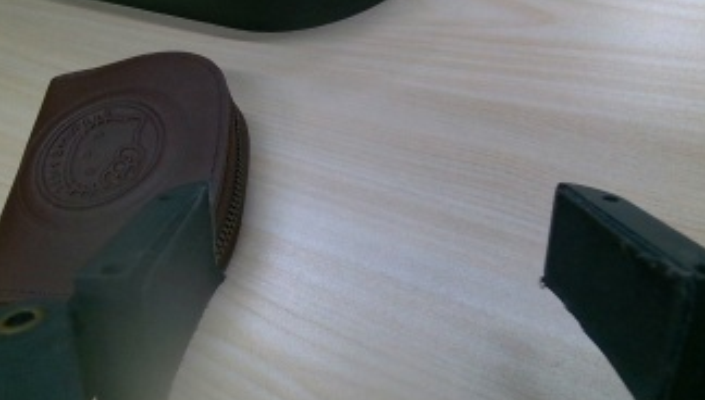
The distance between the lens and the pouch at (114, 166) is one hundred sixty-three millimetres.
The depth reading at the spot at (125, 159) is one hundred sixty-four millimetres.
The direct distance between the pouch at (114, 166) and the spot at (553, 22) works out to one hundred eighty-four millimetres.
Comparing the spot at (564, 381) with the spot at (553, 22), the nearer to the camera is the spot at (564, 381).
